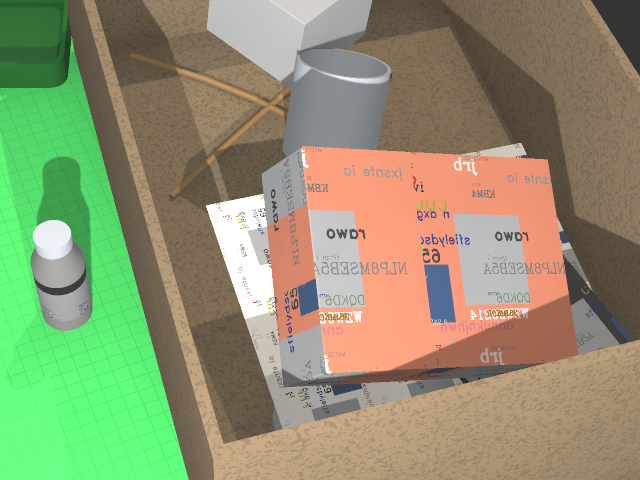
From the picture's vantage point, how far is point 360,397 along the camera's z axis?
0.954 m

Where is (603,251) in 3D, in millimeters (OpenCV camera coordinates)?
(246, 10, 1068)

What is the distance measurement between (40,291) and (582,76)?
0.487 metres

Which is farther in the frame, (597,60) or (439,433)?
(597,60)

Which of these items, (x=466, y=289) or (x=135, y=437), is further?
(x=135, y=437)

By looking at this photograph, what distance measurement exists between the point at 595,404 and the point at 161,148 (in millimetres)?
517

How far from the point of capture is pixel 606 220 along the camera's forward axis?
1.049 m

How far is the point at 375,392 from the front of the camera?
3.145 feet

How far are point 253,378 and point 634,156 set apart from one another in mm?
359

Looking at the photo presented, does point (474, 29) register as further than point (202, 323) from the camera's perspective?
Yes

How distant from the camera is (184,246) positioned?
3.640 feet

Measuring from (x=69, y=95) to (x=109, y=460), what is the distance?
407 millimetres

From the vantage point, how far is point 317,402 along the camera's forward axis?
3.101ft

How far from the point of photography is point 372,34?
1289 millimetres

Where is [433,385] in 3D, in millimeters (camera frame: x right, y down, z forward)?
(90, 115, 971)

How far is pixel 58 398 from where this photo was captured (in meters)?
1.012

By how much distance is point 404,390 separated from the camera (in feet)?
3.164

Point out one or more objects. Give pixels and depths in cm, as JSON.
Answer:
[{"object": "box", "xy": [414, 266], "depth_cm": 85.3}, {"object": "mug", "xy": [336, 100], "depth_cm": 99.6}]
